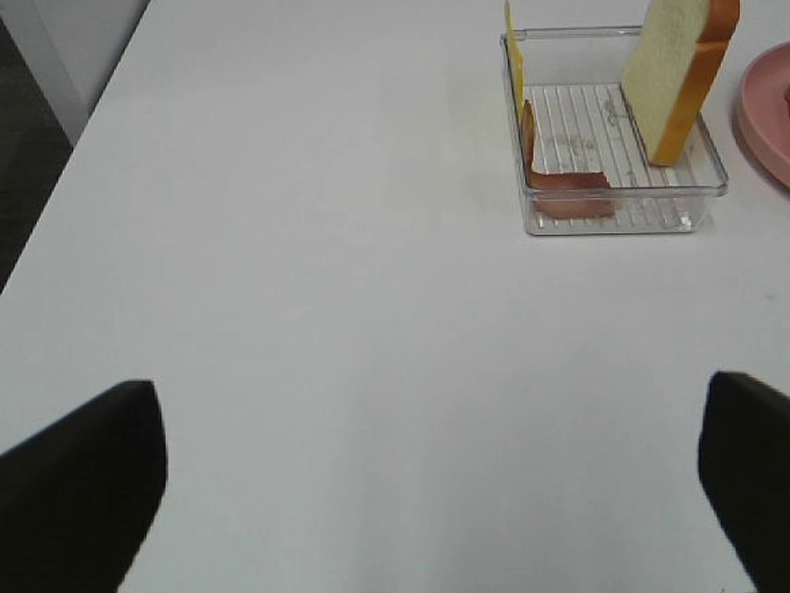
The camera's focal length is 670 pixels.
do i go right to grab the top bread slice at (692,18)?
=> Yes
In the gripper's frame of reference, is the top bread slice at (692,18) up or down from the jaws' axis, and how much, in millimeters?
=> Up 55 millimeters
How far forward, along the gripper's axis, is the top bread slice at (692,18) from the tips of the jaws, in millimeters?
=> 371 millimeters
